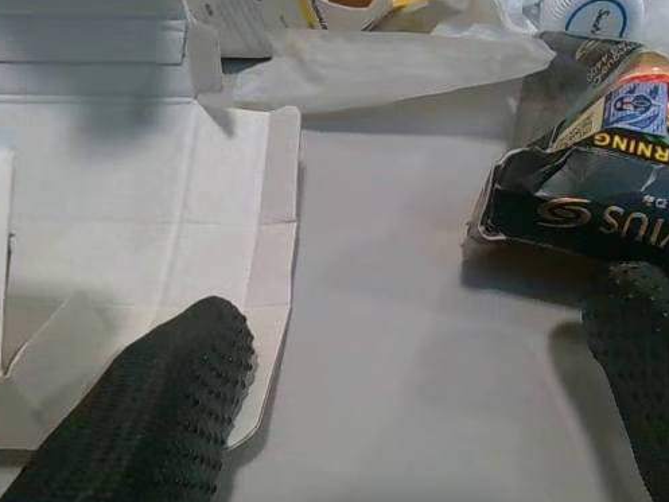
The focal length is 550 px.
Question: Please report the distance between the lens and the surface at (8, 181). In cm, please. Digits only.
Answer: 7.8

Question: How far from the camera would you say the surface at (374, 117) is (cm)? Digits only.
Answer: 17.4

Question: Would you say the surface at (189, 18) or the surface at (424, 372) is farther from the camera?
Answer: surface at (189, 18)

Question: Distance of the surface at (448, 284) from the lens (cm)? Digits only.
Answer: 12.8

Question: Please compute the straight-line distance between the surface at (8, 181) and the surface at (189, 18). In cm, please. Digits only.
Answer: 7.3

